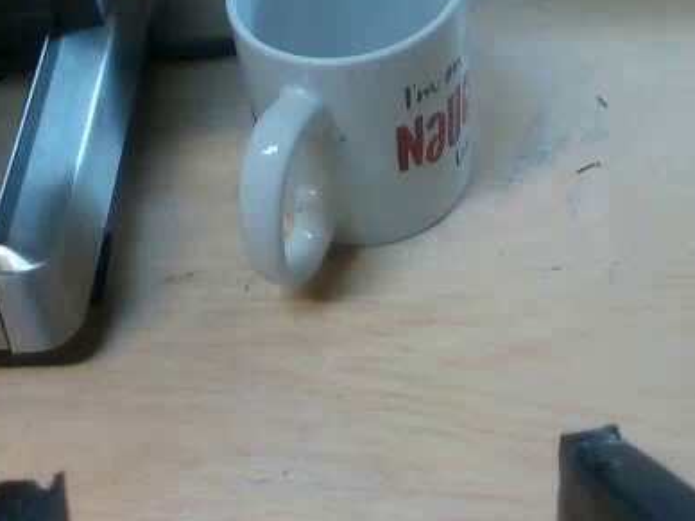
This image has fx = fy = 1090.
Prompt: Work out how far the spot at 647,355 is from the camera's viewpoint.
Response: approx. 38.0 cm

Prompt: depth of the spot at 330,113
Response: approx. 36.4 cm

Prompt: Along the viewing direction, how far away is the spot at 346,224?
Response: approx. 41.1 cm

Prompt: How far is the spot at 244,366 from where the picture was taken?
Response: approx. 39.4 cm

Prompt: distance camera the spot at 246,271
Response: approx. 42.2 cm

Prompt: Depth reading at the spot at 206,367?
Response: approx. 39.5 cm

Prompt: Guess how far the spot at 319,176 is from the lens.
Response: approx. 38.1 cm

